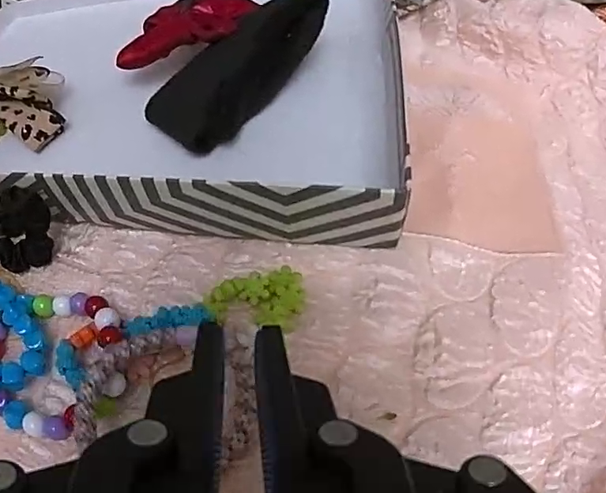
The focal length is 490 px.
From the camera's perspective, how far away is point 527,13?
0.269m

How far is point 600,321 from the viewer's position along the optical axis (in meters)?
0.170

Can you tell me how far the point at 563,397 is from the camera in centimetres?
15.3

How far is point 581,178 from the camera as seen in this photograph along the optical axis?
0.725 ft

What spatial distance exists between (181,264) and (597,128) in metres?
0.244

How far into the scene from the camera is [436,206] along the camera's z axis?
0.683 ft

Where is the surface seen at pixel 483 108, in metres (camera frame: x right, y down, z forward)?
(0.102, -0.074, 0.249)

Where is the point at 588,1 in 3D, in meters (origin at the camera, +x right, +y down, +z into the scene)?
(0.228, -0.178, 0.291)

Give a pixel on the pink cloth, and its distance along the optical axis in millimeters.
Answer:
(570, 267), 187 millimeters

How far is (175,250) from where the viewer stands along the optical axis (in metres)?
0.200

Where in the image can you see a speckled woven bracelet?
(242, 425)

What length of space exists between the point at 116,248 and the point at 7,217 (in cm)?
5.1

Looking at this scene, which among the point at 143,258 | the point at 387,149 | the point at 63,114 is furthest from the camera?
the point at 63,114

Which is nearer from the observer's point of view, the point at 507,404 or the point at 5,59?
the point at 507,404

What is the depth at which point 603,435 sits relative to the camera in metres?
0.141

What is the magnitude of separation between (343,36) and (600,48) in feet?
0.545

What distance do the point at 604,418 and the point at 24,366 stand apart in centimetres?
21.4

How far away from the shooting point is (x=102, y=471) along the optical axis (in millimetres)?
65

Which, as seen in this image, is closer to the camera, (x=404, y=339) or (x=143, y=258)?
(x=404, y=339)
